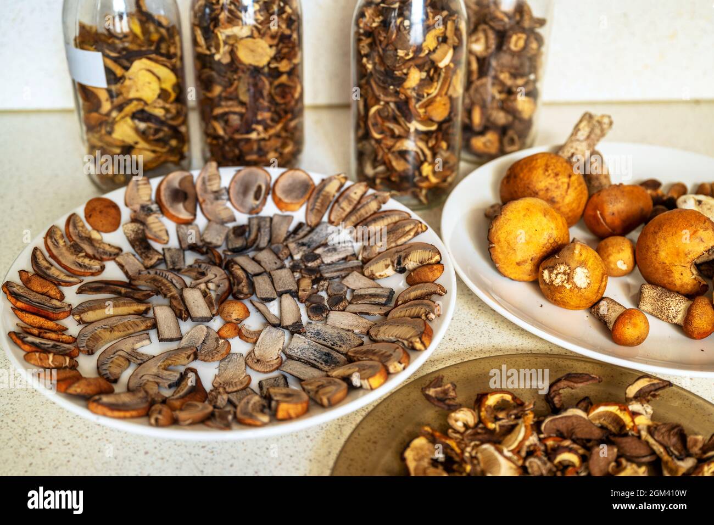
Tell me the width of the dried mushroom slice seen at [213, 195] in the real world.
0.02 m
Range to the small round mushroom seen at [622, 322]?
0.60 m
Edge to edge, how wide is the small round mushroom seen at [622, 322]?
0.02 m
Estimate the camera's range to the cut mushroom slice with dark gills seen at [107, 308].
0.61 m
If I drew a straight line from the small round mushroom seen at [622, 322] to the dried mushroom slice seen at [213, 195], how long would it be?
0.29 m
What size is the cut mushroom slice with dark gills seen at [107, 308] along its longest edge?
0.05 m
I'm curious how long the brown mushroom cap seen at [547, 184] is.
0.06 m
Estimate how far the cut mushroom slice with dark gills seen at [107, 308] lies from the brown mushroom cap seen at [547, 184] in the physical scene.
0.30 m
